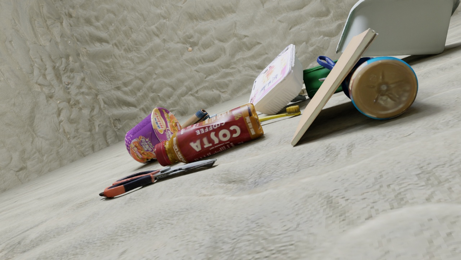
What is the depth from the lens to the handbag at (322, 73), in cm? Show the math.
Opposite edges: (306, 92), (341, 83)
Real size across the line of sight: about 8.2 cm
Apparent size = sqrt((341 - 306)^2 + (92 - 83)^2) = 36 px
Focal length: about 330 px
Distance = focal length * real size / apparent size = 330 * 8.2 / 36 = 75.2 cm
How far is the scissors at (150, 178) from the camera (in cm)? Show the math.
Opposite edges: (100, 195), (215, 159)
Real size across the line of sight: about 17.9 cm
Apparent size = sqrt((215 - 100)^2 + (195 - 159)^2) = 121 px
Distance = focal length * real size / apparent size = 330 * 17.9 / 121 = 48.8 cm
